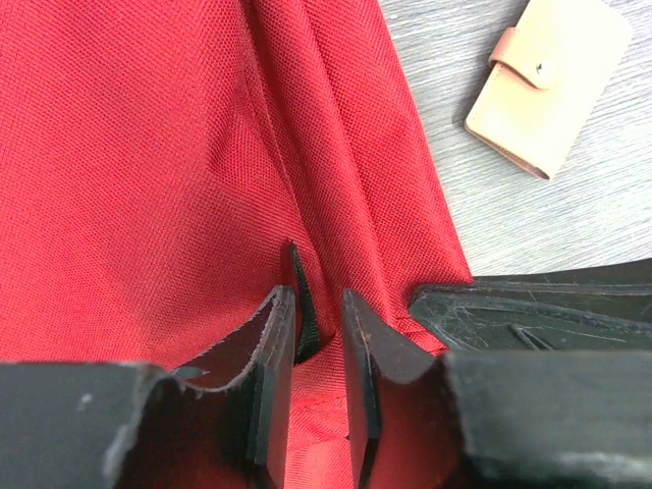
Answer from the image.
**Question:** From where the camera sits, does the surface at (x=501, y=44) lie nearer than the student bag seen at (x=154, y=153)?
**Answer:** No

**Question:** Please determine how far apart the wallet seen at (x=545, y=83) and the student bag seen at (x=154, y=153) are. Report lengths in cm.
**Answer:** About 23.7 centimetres

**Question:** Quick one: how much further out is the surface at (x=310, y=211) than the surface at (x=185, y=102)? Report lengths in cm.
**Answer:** About 2.6 centimetres

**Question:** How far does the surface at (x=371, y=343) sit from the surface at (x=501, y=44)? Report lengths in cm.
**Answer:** About 23.3 centimetres

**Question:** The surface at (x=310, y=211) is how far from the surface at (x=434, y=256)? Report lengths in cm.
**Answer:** About 5.0 centimetres

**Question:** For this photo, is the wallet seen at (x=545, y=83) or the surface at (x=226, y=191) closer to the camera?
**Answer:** The surface at (x=226, y=191)

